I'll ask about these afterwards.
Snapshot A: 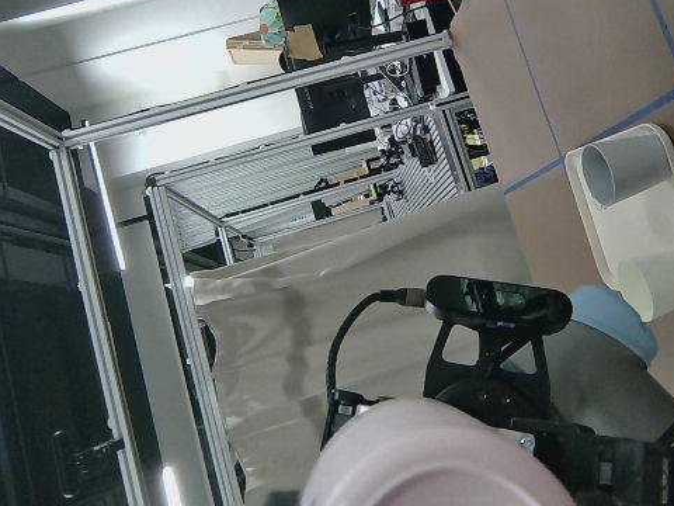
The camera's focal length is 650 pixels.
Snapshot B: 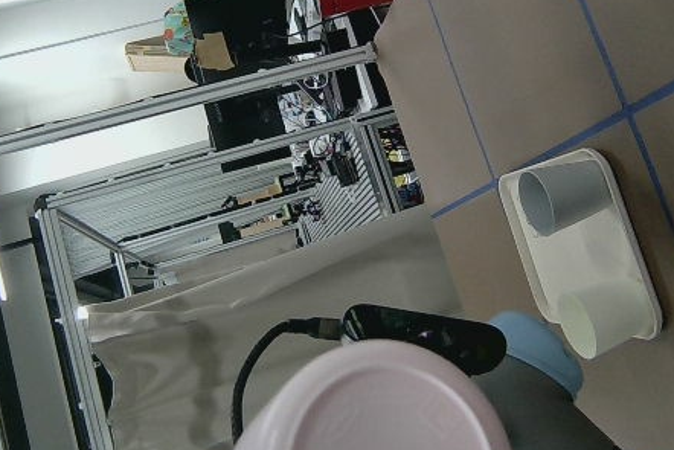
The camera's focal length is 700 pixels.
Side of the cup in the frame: right.
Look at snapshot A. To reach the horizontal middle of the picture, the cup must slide left.
